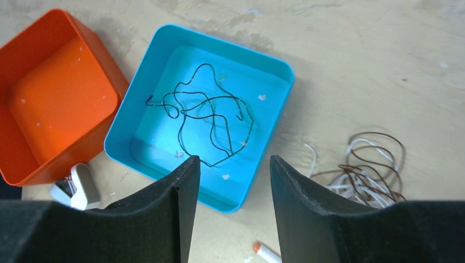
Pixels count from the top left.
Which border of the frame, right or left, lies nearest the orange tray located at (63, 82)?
left
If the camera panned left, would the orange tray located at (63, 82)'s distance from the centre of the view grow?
no
